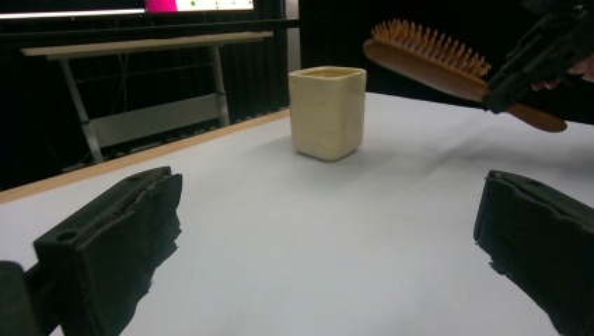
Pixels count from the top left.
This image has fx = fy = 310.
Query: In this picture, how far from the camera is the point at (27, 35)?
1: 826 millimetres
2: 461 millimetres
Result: 1
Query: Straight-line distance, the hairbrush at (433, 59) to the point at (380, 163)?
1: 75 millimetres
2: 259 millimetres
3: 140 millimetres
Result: 3
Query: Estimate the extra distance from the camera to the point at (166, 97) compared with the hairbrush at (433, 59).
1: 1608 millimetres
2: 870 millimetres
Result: 1
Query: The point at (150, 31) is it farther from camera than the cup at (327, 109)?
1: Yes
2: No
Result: 1
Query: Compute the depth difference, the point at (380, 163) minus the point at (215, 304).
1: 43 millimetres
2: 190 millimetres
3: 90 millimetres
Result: 2
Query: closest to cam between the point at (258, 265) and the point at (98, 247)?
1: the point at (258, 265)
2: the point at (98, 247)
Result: 2
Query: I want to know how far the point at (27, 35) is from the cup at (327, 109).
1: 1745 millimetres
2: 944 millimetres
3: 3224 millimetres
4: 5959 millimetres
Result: 2
